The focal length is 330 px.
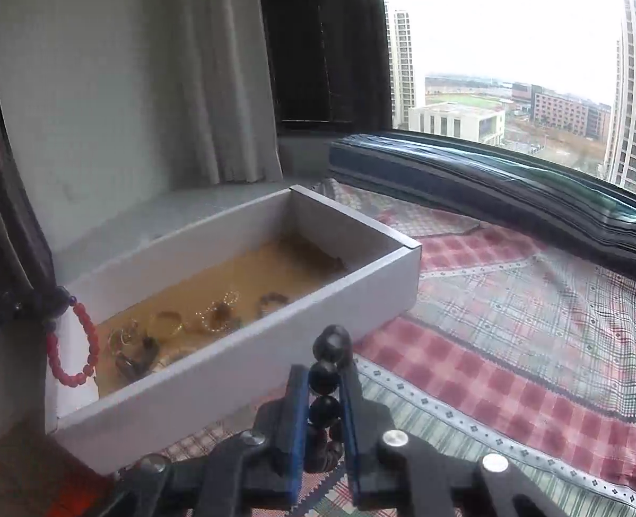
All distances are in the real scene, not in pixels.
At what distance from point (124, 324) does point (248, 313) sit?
228 millimetres

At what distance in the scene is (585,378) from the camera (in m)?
0.294

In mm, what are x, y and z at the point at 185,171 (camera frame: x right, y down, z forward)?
(-487, -332, 1114)

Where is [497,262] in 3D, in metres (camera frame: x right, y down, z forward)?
(0.318, 0.001, 0.518)

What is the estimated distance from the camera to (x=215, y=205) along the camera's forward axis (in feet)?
2.896

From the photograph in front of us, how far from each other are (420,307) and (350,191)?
1.329 ft

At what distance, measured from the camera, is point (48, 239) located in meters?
0.812

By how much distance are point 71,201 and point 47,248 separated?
0.573ft

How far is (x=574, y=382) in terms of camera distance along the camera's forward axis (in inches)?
11.60

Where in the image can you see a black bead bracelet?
[328, 377]

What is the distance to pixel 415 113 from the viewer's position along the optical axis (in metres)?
0.808

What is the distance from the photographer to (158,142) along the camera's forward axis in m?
0.998

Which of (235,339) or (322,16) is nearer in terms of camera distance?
(235,339)

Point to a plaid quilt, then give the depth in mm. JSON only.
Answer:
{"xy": [566, 335], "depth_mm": 358}

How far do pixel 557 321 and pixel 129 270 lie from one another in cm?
68.7

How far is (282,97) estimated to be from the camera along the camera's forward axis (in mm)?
1085

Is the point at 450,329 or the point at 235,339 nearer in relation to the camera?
the point at 235,339

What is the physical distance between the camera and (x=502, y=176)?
22.67 inches

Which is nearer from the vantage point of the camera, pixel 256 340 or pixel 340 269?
pixel 256 340
